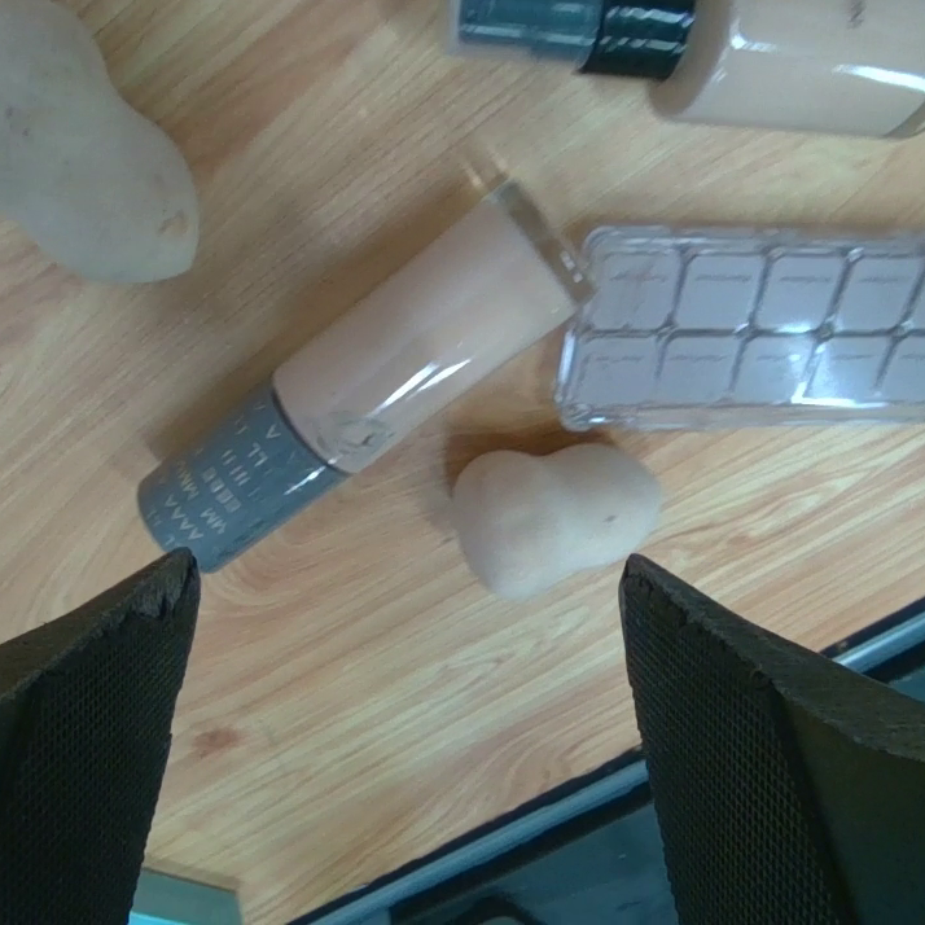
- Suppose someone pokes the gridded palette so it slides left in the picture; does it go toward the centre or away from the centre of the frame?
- toward the centre
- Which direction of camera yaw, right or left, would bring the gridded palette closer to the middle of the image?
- right
